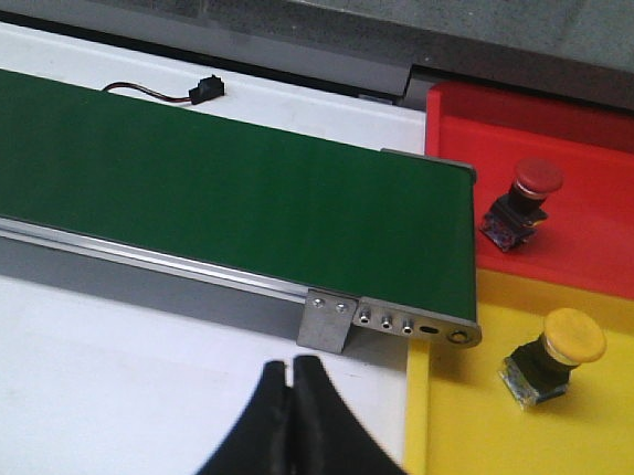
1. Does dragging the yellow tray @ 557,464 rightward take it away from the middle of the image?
yes
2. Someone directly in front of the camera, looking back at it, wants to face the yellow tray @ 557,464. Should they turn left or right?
left
